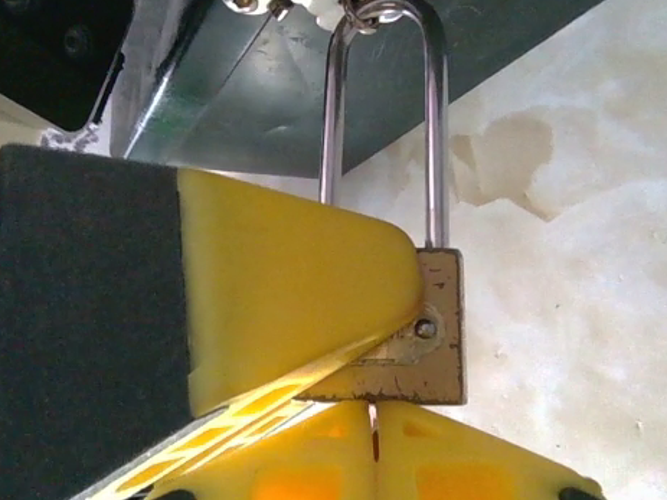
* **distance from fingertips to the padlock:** 12 mm
